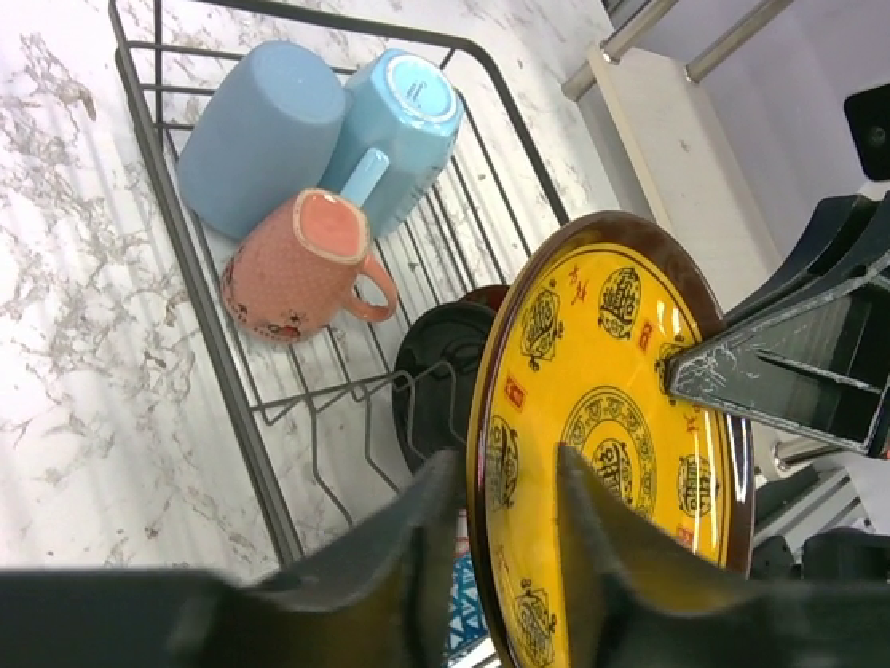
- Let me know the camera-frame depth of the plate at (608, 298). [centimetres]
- Approx. 19.0 centimetres.
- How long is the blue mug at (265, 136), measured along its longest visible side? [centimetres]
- Approx. 12.1 centimetres.
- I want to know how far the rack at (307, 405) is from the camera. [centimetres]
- Approx. 40.8 centimetres.
